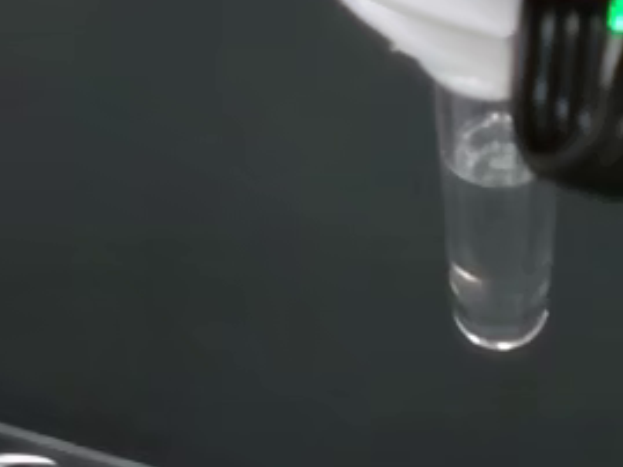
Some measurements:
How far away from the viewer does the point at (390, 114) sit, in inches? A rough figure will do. Roughly 19 inches from the viewpoint.
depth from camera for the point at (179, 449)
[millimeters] Looks like 401 millimeters.
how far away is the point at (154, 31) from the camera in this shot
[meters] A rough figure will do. Approximately 0.51 meters.
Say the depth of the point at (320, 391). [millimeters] It's 412 millimeters away.
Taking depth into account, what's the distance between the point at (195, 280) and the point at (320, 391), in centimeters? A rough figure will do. Estimated: 6 centimeters.
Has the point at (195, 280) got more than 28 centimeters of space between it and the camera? Yes.
